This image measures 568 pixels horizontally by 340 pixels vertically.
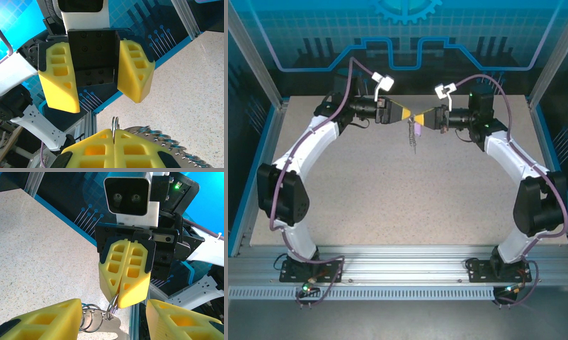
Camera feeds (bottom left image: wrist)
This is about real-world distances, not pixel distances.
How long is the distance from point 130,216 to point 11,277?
14.71 inches

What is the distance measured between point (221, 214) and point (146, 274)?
2.233 feet

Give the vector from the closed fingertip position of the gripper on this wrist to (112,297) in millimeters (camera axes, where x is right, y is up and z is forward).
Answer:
(-1, 0, 21)

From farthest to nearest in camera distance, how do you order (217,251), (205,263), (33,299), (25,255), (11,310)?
(205,263) > (25,255) > (33,299) > (11,310) > (217,251)

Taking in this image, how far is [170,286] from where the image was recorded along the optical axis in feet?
2.82

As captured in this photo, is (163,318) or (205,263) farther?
(205,263)

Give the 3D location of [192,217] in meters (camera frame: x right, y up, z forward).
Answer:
(0.369, 0.173, 0.618)

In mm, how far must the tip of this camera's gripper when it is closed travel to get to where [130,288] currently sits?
27

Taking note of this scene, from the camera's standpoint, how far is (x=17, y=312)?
328 mm

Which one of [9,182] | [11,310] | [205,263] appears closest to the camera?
[11,310]

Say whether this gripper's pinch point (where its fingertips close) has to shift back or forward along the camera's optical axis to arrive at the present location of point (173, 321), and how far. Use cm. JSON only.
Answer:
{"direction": "back", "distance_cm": 2.9}

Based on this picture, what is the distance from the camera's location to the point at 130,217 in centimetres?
16.7

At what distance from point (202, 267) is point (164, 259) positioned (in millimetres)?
731

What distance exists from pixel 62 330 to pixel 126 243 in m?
0.10

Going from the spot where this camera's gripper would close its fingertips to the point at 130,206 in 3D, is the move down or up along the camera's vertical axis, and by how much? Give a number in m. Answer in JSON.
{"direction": "up", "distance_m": 0.084}

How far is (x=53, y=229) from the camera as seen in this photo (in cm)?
59.2

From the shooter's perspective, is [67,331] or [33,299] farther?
[33,299]

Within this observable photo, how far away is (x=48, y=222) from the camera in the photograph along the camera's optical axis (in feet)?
1.96

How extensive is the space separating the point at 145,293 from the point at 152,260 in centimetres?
3.2

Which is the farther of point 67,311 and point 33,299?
point 33,299

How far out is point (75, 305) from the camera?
8.1cm

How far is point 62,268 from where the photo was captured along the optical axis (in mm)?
493

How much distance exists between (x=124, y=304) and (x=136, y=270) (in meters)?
0.03

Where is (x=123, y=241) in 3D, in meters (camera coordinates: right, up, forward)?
(0.012, 0.015, 0.144)

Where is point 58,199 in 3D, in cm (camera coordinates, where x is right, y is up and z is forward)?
(-26.9, 28.6, 68.2)

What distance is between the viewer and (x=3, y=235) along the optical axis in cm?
42.4

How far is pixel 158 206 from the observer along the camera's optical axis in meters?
0.15
